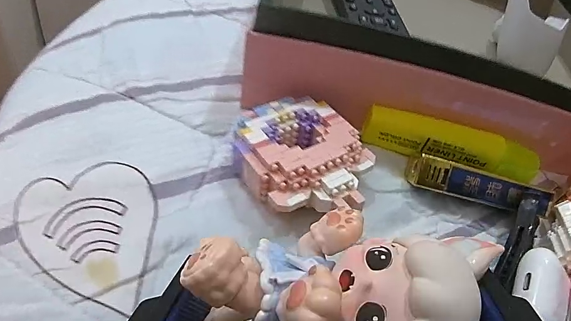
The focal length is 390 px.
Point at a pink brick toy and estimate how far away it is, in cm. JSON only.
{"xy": [299, 154], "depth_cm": 15.0}
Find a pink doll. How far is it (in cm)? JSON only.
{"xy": [397, 304], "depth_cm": 8.1}
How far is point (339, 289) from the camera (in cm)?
8.5
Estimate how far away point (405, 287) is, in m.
0.08
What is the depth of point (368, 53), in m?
0.17
